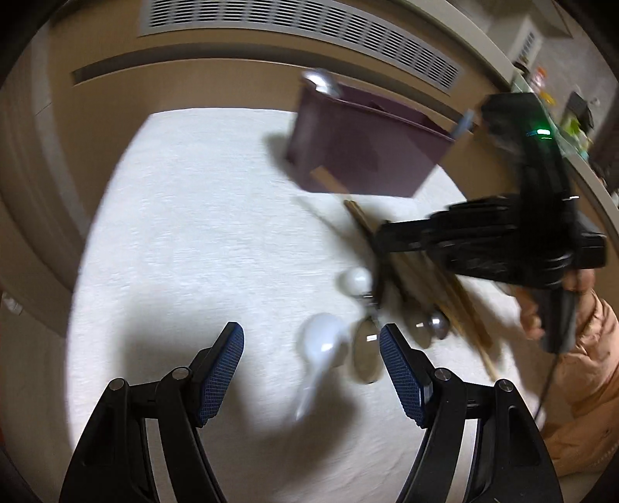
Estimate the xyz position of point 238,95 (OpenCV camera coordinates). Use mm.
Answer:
(-119, -273, 310)

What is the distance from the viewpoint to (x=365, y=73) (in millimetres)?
321

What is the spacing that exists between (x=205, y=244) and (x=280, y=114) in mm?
291

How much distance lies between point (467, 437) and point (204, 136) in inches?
17.50

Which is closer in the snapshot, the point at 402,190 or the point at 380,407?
the point at 380,407

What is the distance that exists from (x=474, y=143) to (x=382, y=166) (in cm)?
49.4

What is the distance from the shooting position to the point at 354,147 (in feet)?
0.673

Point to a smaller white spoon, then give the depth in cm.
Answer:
(358, 279), 18.3 cm

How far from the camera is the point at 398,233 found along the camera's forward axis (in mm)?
166

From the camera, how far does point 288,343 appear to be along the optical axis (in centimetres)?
15.3

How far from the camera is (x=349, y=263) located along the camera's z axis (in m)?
0.205

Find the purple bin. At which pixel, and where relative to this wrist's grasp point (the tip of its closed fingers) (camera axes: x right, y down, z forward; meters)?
(360,150), offset (0.048, -0.142, 0.078)

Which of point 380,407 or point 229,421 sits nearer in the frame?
point 229,421

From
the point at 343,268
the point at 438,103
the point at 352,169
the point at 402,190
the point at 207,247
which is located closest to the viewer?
the point at 207,247

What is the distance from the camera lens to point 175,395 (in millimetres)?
62

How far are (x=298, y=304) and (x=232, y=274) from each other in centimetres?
5.4

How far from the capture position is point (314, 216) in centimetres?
22.5

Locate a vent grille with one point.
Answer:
[310,23]

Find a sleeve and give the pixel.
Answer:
[580, 379]

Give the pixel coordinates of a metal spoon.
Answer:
[320, 82]

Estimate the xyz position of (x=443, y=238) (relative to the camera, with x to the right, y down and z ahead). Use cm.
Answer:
(7.8, -1.4, 12.4)

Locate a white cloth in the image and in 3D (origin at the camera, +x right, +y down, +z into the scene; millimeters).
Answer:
(194,231), at (-95, -24, 179)

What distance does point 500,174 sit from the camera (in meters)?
0.601
